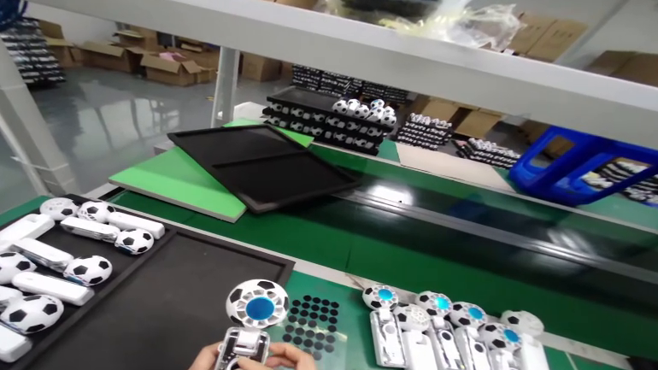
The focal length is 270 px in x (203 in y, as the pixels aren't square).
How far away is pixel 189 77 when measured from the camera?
334.5 centimetres

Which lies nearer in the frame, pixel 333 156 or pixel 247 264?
pixel 247 264

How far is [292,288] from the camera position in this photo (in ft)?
1.59

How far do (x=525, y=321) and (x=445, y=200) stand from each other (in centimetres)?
86.7

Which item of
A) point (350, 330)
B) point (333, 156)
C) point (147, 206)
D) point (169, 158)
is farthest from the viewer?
point (333, 156)

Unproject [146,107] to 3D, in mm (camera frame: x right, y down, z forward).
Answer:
(-3228, -1814, 4533)

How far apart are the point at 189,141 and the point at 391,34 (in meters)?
0.69

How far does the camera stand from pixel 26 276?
0.30 meters

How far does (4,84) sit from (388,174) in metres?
1.25

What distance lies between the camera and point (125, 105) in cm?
419.7

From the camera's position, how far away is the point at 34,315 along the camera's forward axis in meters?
0.26

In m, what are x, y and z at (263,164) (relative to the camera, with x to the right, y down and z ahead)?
(-0.198, -0.081, 0.798)

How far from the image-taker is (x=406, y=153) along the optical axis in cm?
143.7

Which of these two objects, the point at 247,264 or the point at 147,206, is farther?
the point at 147,206

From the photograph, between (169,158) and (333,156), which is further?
(333,156)

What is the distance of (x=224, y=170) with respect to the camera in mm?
720

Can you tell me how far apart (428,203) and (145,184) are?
1.24 m

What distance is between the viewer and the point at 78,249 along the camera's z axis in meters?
0.41

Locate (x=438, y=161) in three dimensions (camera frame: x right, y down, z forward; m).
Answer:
(0.514, -0.135, 1.441)

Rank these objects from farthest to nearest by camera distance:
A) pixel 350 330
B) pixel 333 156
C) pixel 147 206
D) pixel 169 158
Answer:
pixel 333 156, pixel 169 158, pixel 147 206, pixel 350 330

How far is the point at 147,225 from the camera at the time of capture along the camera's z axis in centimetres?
46.6

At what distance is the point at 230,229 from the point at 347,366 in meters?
0.42

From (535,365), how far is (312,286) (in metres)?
0.43
